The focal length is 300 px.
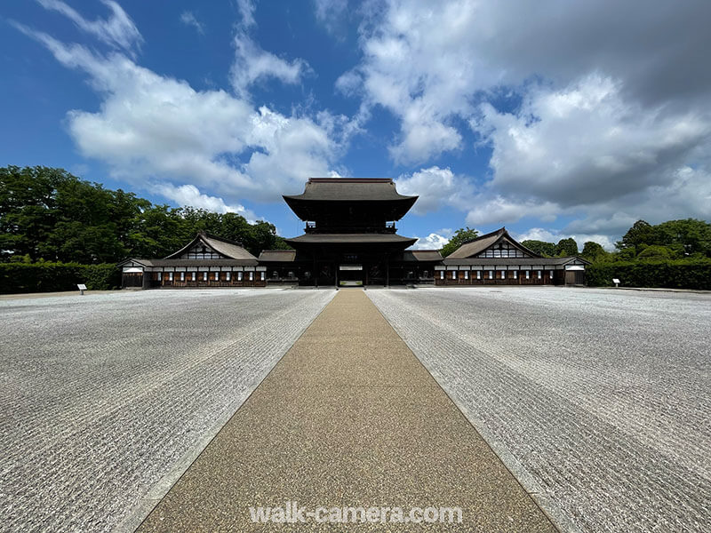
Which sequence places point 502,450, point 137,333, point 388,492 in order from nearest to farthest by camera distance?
point 388,492
point 502,450
point 137,333

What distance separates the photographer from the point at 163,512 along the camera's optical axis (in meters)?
1.73

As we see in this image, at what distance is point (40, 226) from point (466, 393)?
43944 millimetres

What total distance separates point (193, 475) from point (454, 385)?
9.50 feet

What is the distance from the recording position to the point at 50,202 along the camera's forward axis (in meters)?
32.3

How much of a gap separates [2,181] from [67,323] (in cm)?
3552

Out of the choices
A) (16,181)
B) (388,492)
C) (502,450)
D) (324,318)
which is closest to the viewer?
(388,492)

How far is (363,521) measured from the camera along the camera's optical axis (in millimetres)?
1693

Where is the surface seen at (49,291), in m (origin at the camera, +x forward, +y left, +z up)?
(26.92, 27.49, -2.27)

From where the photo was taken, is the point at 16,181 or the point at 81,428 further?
the point at 16,181

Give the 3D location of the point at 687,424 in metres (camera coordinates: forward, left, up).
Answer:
(2.85, -3.16, -1.50)

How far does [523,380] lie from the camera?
3969mm

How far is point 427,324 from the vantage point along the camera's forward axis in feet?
26.6

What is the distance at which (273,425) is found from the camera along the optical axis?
110 inches

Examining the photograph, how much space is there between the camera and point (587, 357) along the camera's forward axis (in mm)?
5109

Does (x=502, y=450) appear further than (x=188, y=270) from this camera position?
No

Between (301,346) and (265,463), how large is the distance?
363 cm

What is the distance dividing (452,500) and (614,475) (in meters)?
1.24

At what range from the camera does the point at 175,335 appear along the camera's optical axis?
701 centimetres

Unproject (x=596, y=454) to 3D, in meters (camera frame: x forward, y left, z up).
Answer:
(2.35, -1.89, -1.47)

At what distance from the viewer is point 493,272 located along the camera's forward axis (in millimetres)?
33281

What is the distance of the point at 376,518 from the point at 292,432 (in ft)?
3.82

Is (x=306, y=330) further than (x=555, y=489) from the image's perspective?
Yes
